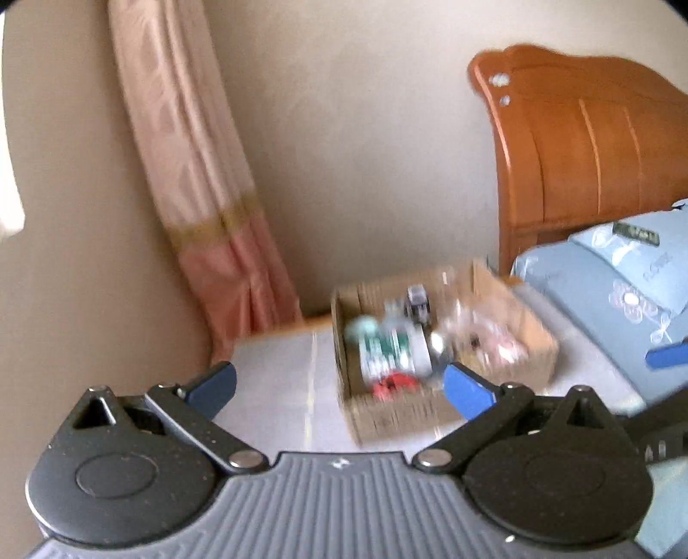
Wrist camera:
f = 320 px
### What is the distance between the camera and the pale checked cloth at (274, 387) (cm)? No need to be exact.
45 cm

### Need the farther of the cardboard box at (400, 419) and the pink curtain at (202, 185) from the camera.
the pink curtain

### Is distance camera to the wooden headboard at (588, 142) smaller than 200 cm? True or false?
true

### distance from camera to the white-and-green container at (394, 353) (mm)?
377 mm

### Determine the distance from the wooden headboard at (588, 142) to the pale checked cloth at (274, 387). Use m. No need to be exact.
1.10 m

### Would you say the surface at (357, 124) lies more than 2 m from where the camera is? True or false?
false

